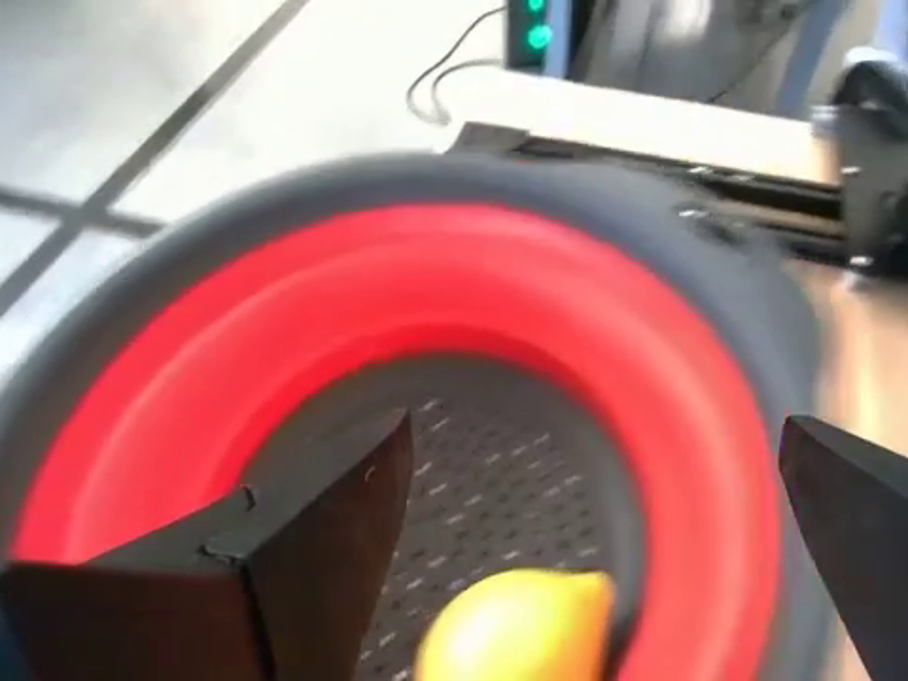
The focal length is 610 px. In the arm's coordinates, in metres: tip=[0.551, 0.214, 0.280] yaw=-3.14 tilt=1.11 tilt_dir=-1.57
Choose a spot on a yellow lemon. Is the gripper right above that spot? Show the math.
Yellow lemon: pixel (519, 630)
Going straight down, the gripper lands at: (587, 599)
Gap right in the picture ≈ -0.017 m
Gap up in the picture ≈ -0.009 m
Picture right, in the arm's axes = (cos(yaw), sin(yaw)) = (cos(-3.14), sin(-3.14)) = (-1.000, -0.002)
Picture up, in the arm's axes = (-sin(yaw), cos(yaw)) = (0.002, -1.000)
Move = gap right · picture right + gap up · picture up = -0.017 · (-1.000, -0.002) + (-0.009) · (0.002, -1.000) = (0.017, 0.009) m
Goal = tip + move = (0.551, 0.214) + (0.017, 0.009) = (0.568, 0.223) m
Distance to move = √(0.017² + 0.009²) = 0.019 m
Lined up (within 0.02 m)? 0.019 < 0.02, so yes
